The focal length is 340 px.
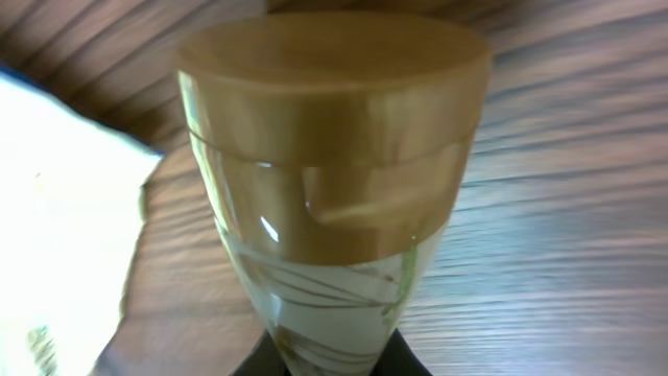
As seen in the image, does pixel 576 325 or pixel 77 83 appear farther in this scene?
pixel 576 325

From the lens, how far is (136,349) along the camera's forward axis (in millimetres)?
201

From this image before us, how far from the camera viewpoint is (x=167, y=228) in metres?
0.13

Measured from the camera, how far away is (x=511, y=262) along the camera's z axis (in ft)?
0.37

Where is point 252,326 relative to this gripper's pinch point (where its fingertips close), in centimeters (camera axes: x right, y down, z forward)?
(-3.8, 3.3, 6.8)

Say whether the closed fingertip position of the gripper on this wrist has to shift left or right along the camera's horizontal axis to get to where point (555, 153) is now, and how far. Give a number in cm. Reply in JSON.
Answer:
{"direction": "right", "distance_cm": 6.0}

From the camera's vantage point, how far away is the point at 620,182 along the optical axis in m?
0.09

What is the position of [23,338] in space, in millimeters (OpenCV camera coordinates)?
(-127, 63, 139)

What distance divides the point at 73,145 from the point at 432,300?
0.13m

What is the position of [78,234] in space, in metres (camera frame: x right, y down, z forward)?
(-0.091, 0.017, 0.121)

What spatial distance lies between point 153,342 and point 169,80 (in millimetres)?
161

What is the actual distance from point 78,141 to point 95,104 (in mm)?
17

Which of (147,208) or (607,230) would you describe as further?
(147,208)

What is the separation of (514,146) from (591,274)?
5.7 cm

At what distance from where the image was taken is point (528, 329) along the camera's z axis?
0.427ft

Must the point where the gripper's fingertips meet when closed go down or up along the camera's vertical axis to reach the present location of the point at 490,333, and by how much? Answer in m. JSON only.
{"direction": "down", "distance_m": 0.024}

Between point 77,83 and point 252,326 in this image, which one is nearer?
point 77,83

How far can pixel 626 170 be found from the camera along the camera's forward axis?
0.292ft

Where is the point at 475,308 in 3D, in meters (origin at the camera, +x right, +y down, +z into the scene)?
(0.055, 0.047, 0.129)

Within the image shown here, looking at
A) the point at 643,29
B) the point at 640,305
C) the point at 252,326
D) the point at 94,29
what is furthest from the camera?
the point at 252,326

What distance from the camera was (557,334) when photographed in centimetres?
12.9

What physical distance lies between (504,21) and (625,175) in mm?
55

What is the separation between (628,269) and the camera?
0.11m

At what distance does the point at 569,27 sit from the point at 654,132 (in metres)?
0.04

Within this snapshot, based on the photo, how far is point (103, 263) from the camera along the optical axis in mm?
134

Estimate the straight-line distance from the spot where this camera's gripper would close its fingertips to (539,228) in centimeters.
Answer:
6.9

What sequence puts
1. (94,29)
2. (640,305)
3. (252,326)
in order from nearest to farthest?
(94,29) < (640,305) < (252,326)
